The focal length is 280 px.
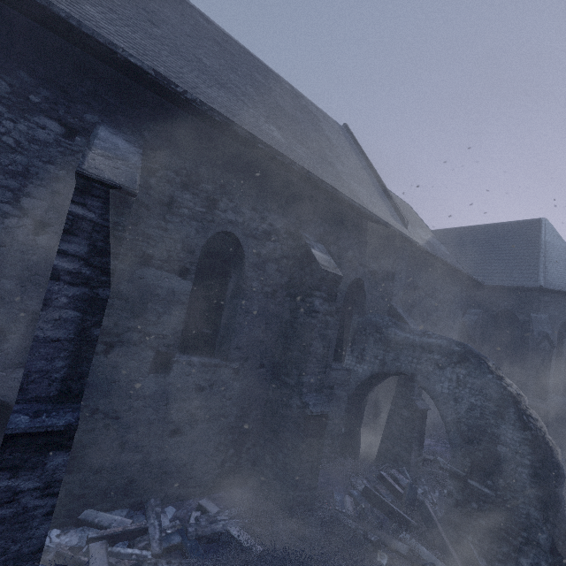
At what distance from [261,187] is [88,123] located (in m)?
3.20

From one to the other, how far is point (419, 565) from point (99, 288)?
634 centimetres

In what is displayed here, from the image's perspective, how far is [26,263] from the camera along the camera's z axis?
4027 millimetres

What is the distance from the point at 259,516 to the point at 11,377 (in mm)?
4459

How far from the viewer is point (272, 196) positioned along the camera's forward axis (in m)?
6.50

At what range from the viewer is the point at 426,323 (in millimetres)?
11578

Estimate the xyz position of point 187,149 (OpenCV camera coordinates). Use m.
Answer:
(-1.81, -2.51, 5.33)

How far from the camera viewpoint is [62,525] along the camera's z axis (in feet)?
14.3

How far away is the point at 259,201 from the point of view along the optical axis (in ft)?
20.7

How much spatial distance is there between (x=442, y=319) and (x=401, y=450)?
21.3 ft

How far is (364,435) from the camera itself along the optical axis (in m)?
8.74

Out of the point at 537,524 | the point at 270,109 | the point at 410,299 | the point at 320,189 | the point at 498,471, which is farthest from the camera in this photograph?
the point at 410,299

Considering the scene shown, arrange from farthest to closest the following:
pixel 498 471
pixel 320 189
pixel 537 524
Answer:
pixel 320 189
pixel 498 471
pixel 537 524

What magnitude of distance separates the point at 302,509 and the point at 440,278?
34.1 feet

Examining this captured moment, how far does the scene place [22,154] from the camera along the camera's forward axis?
157 inches

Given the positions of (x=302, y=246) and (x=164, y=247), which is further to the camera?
(x=302, y=246)

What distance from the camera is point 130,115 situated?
4758mm

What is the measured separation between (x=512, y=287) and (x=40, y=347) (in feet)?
58.3

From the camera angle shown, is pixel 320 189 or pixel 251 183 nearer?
pixel 251 183

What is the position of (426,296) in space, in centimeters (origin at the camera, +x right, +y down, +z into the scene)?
(584, 56, 1151)

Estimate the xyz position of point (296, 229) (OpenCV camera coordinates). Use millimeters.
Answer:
(336, -1313, 6945)

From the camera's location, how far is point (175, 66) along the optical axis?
5688mm

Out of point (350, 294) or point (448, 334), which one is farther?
point (448, 334)
